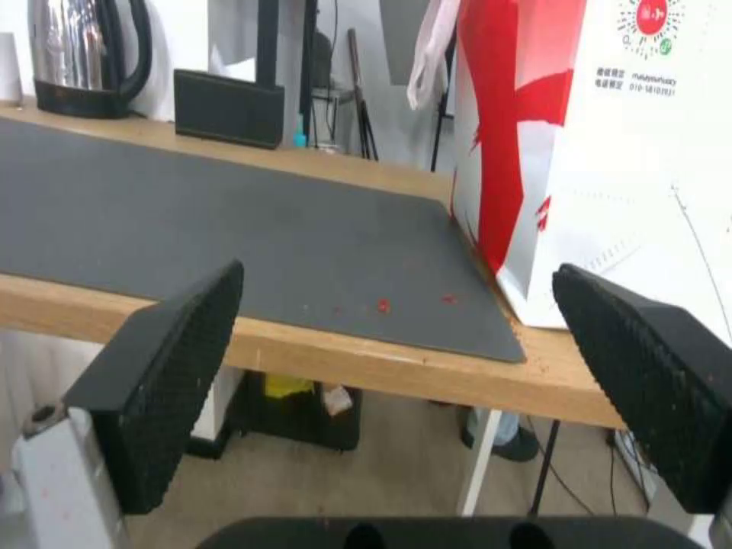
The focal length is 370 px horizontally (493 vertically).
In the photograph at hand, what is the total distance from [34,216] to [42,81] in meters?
0.56

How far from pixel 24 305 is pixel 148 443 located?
0.26m

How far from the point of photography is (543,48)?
0.933 feet

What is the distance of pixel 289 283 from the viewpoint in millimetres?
312

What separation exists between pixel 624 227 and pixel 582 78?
9.4cm

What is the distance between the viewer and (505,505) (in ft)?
4.20

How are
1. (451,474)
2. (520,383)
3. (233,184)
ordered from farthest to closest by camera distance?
(451,474) → (233,184) → (520,383)

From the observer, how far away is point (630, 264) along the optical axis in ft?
0.97

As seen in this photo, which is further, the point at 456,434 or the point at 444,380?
the point at 456,434

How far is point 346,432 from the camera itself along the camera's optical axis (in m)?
1.37

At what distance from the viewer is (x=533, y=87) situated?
0.29 meters

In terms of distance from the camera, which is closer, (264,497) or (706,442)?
(706,442)

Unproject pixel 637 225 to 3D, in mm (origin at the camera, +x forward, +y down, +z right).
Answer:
(288, -28, 216)

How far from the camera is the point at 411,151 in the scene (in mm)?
2971

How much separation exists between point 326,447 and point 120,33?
1.09 metres

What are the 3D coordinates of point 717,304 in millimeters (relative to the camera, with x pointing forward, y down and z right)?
(299, 20, 291)

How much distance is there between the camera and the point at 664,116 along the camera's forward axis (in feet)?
0.88

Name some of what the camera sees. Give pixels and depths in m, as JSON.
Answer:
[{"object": "table", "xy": [343, 357], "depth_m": 0.251}, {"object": "takeout bag", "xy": [610, 152], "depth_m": 0.277}, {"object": "black box", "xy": [229, 107], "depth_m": 0.760}]
